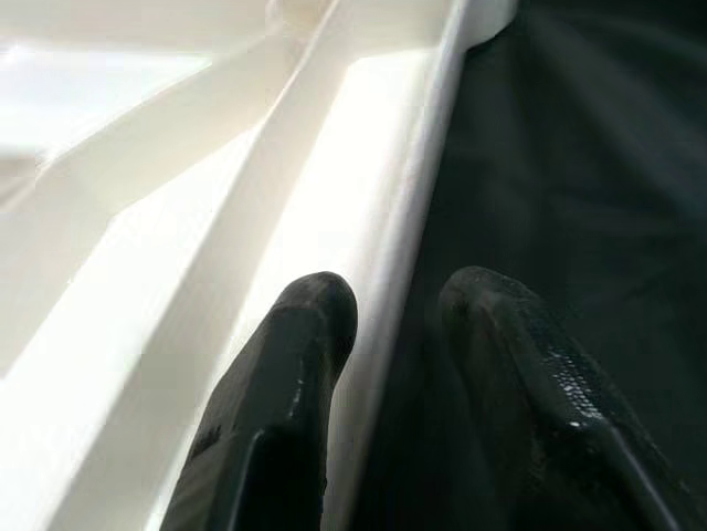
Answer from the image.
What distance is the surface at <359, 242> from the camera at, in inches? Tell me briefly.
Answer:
It's roughly 5.7 inches from the lens.
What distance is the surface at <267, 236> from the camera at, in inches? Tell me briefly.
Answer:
It's roughly 6.1 inches from the lens.
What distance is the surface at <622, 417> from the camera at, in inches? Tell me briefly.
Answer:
It's roughly 2.2 inches from the lens.
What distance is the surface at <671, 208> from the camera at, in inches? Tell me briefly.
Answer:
It's roughly 6.1 inches from the lens.
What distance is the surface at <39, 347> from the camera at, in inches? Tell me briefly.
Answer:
It's roughly 6.0 inches from the lens.
